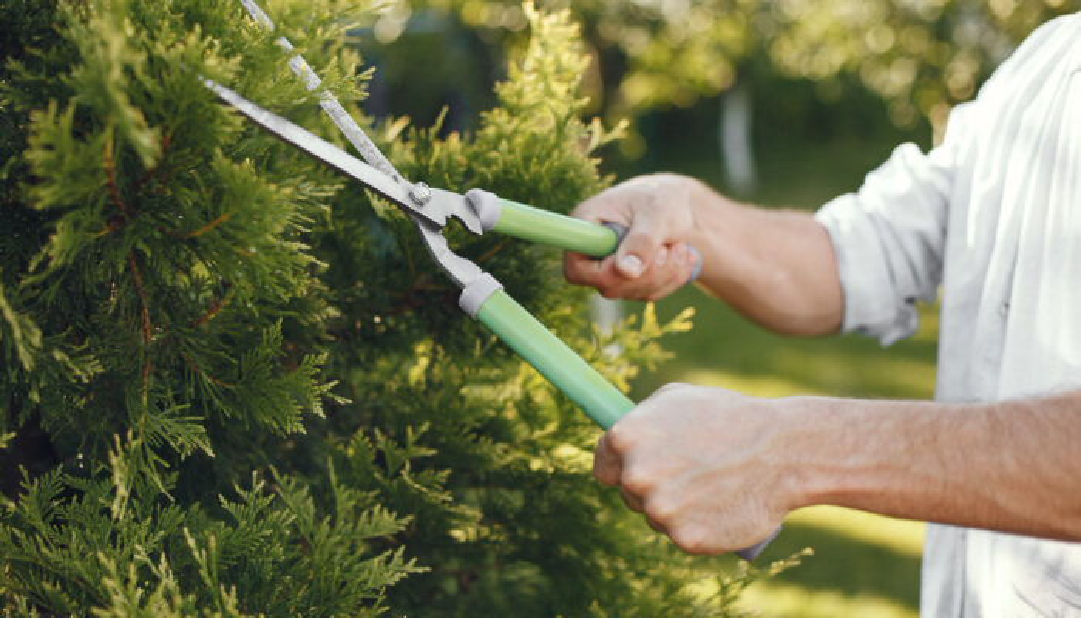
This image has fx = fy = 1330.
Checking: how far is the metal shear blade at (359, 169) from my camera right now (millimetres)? roughly 910 millimeters
